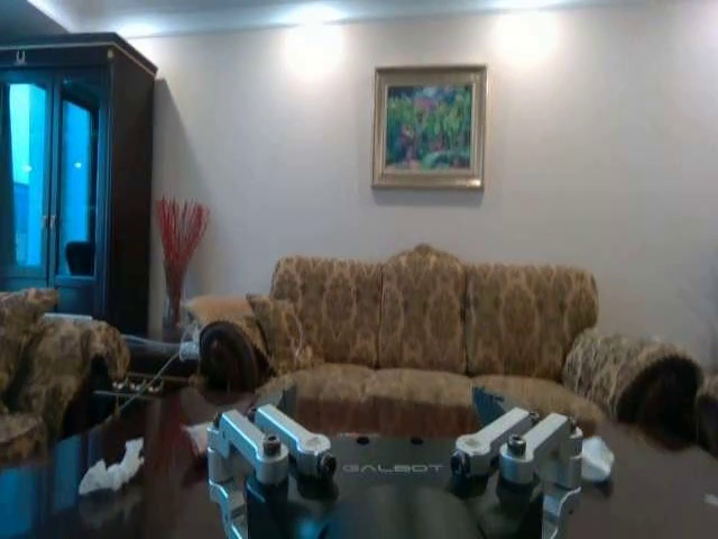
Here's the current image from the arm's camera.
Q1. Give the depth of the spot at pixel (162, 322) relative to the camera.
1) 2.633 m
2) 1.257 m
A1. 1

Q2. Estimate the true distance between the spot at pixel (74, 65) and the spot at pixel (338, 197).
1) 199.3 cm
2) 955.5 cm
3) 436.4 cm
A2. 1

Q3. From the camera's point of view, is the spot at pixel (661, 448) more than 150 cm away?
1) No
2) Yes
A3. 1

